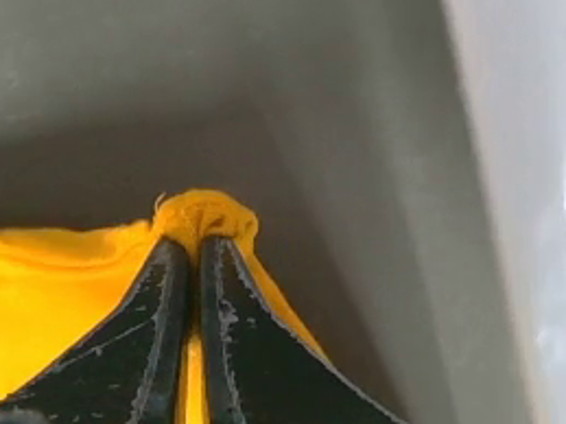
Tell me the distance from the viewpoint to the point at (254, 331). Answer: 0.101 m
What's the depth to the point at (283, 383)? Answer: 0.086 m
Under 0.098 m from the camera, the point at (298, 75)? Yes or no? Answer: No
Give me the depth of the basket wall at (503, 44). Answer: 0.178 m
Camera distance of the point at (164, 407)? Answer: 0.082 m
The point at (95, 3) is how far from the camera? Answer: 0.189 m
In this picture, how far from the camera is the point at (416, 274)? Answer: 0.205 m
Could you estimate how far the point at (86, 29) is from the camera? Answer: 0.192 m
